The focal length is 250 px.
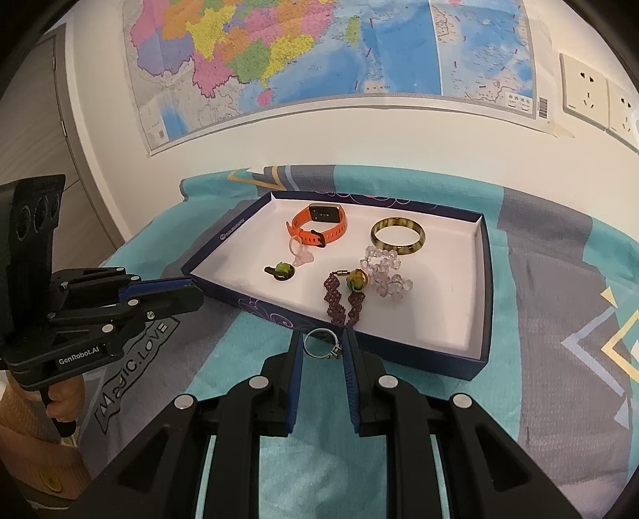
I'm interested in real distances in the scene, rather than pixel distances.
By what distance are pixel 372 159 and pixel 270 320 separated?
0.273m

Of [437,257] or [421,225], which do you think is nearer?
[437,257]

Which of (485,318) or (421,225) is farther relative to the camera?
(421,225)

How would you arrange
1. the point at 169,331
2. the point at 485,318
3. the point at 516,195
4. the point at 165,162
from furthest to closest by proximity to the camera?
the point at 165,162, the point at 516,195, the point at 169,331, the point at 485,318

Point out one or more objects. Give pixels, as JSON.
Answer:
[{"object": "silver ring", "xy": [321, 345]}]

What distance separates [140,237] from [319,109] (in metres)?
0.434

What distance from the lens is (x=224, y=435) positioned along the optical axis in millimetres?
53

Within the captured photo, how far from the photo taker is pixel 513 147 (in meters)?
0.214

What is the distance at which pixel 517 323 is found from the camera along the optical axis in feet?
0.524

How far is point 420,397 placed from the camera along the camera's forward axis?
69 millimetres

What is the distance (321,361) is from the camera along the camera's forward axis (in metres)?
0.177

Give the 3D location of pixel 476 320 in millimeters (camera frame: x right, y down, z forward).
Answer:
(128, 37, 170)

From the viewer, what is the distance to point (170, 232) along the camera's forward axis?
0.392 metres

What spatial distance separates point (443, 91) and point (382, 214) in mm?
193

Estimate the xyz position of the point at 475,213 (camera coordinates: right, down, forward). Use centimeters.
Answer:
(17.5, -7.1, 23.1)

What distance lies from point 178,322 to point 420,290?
0.806ft

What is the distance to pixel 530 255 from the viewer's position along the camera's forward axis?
20.3 cm

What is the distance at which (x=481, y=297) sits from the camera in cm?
17.6
